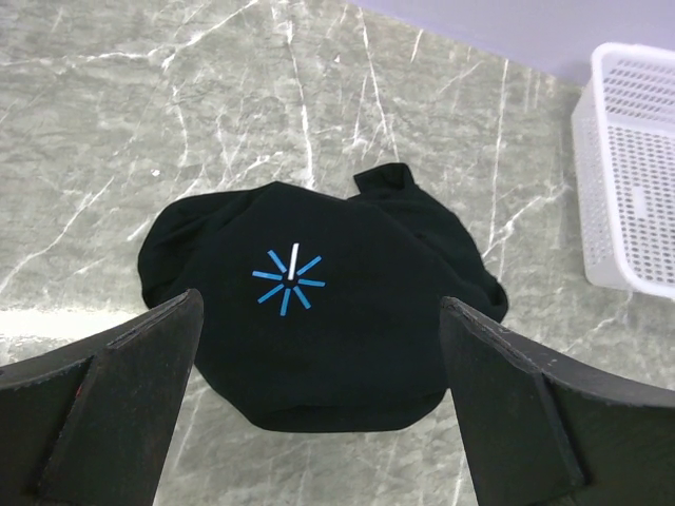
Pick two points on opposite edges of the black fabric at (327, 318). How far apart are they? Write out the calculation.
Physical size ≈ 20.0 cm
Endpoints: (307, 190), (346, 430)
Apparent size = √((346 - 307)² + (430 - 190)²) = 243 px
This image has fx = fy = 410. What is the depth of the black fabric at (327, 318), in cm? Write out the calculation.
Depth = focal length × physical size / apparent size = 410 × 20.0 / 243 = 33.7 cm
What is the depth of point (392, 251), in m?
0.323
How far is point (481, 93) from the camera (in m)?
0.564
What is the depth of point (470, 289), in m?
0.347
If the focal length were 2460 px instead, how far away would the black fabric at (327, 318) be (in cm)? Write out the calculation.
Depth = focal length × physical size / apparent size = 2460 × 20.0 / 243 = 202.5 cm
